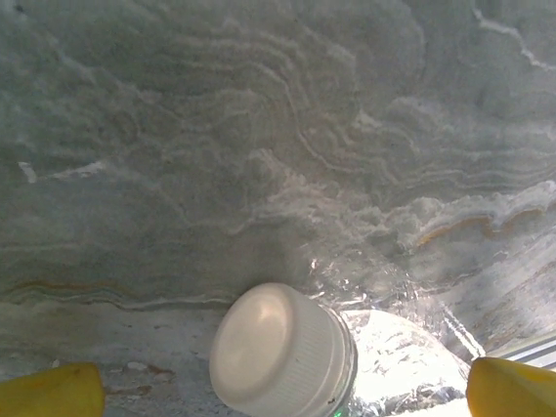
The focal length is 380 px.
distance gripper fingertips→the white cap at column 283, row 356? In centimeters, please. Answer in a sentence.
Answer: The white cap at column 283, row 356 is located 1.1 centimeters from the end effector's fingertips.
